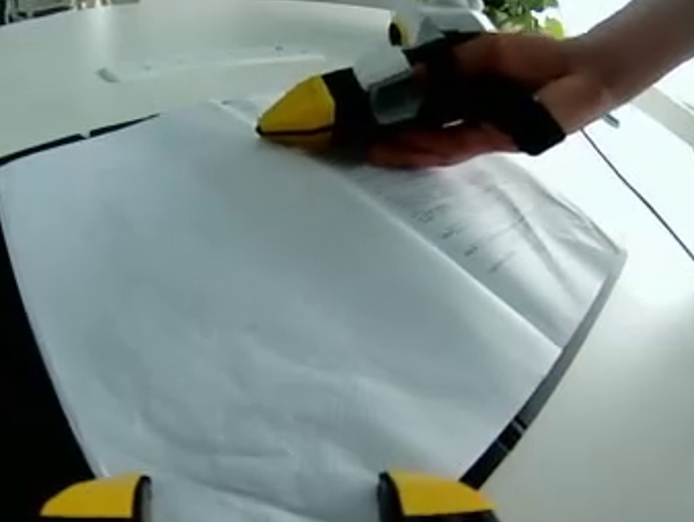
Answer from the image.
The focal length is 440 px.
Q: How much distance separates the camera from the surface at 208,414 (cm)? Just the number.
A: 13.3
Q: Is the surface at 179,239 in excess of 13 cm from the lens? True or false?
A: True
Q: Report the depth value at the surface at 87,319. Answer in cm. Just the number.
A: 14.9
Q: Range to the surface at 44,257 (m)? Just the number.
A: 0.167
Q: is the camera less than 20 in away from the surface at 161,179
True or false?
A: True
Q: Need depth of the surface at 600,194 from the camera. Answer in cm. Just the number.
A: 40.4
